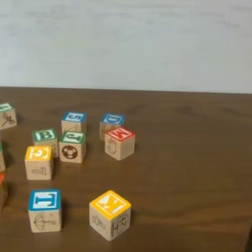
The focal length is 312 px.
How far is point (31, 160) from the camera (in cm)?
36.9
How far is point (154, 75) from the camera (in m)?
0.60
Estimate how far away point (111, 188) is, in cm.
36.8
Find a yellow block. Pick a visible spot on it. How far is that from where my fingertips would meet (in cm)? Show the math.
Where the fingertips would meet: pixel (83, 251), depth ~ 9.5 cm
Yellow block: pixel (111, 215), depth ~ 29.0 cm
Ahead = object depth - fingertip depth = 29.0 - 9.5 = 19.5 cm
Right of the fingertips ~ 2.6 cm
Down from the fingertips ~ 3.7 cm
Total distance = sqrt(ahead**2 + right**2 + down**2) = sqrt(19.5**2 + 2.6**2 + 3.7**2) = 20.0 cm
